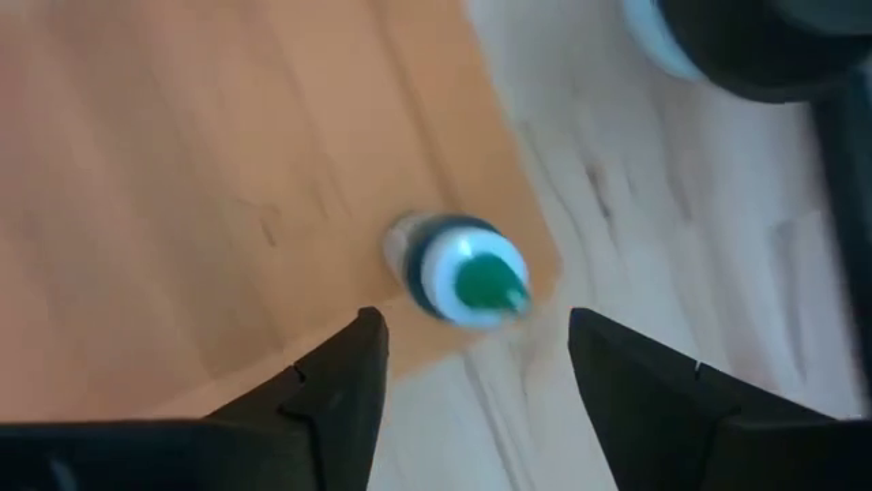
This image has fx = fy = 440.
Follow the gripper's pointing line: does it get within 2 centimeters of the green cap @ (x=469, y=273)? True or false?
True
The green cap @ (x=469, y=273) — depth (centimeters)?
11.7 centimeters
